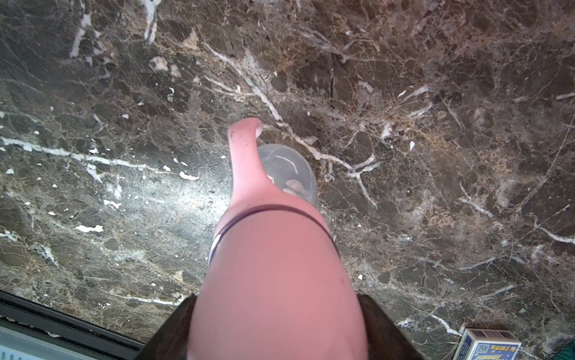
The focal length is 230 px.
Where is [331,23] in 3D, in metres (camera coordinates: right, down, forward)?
(0.037, -0.126, 0.201)

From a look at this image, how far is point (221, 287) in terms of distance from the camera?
0.074m

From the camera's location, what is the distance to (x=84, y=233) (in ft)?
0.829

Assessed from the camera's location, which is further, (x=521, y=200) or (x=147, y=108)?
(x=521, y=200)

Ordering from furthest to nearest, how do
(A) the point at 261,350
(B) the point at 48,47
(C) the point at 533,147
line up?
1. (C) the point at 533,147
2. (B) the point at 48,47
3. (A) the point at 261,350

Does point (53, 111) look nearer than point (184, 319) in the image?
No

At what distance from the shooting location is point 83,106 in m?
0.209

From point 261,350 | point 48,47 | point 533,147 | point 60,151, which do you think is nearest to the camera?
point 261,350

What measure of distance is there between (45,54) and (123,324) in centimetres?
30.4

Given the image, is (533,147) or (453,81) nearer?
(453,81)

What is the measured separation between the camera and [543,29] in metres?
0.214

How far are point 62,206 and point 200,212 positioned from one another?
154 millimetres

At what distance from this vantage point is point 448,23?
20.8cm

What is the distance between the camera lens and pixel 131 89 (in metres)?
0.207

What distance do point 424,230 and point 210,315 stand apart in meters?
0.274

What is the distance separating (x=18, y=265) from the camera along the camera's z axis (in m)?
0.261

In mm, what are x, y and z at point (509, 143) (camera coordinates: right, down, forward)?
(223, -35, 247)

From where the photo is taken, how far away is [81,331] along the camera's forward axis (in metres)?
0.301

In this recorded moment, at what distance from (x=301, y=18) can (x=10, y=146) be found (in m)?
0.310

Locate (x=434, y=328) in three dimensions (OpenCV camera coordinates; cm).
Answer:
(19.6, 18.5, 32.8)

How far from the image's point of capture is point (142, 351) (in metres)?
0.065

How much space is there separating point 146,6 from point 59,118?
0.440ft

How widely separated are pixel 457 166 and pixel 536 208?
0.357 feet
